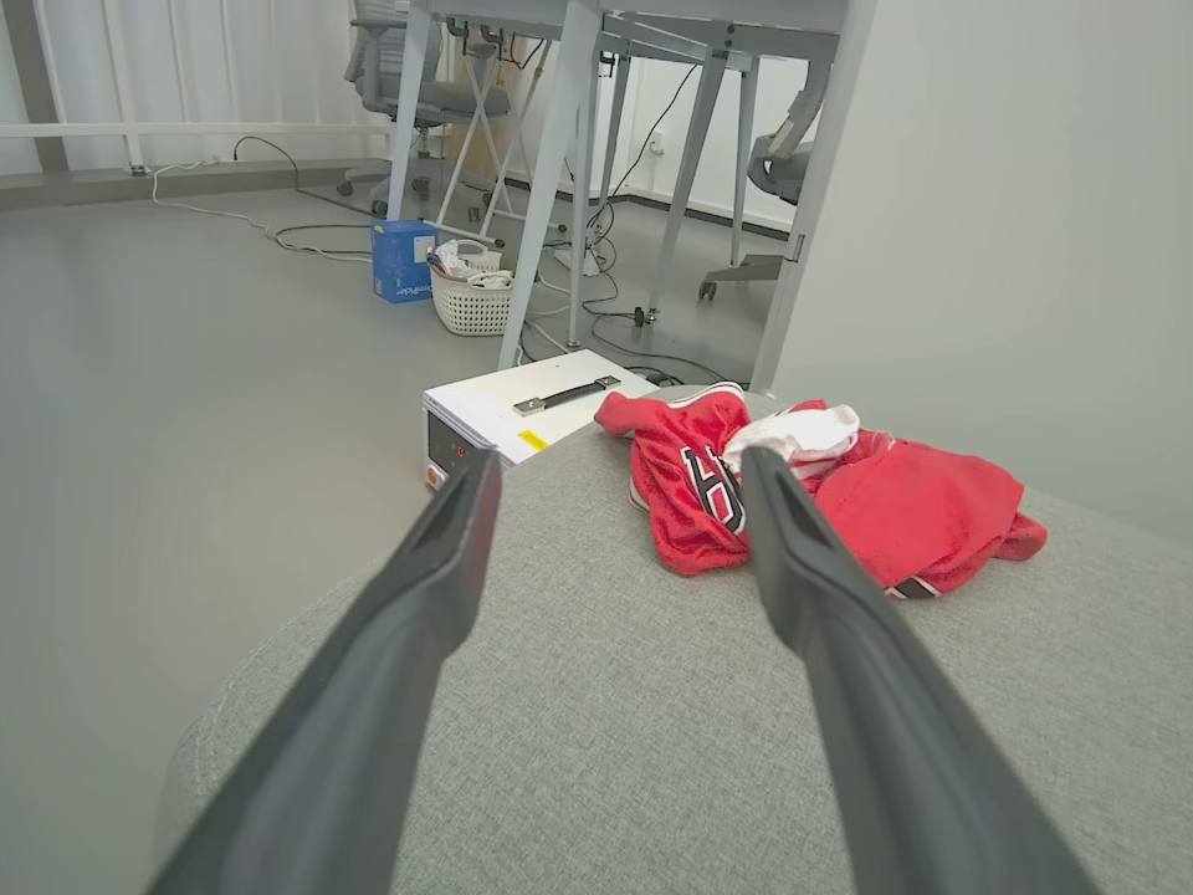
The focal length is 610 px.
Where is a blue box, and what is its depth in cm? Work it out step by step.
Pixel: (399, 238)
Opposite edges: (403, 220), (403, 301)
Size in pixels = 301 - 220 = 81 px
Actual size: about 20.7 cm
Depth = focal length * actual size / size in pixels = 610 * 20.7 / 81 = 155.9 cm
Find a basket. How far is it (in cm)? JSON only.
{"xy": [471, 306], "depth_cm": 145.2}
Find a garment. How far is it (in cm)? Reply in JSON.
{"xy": [680, 480], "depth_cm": 33.6}
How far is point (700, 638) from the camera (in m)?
0.293
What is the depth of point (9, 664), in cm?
65.3
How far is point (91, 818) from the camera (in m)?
0.532
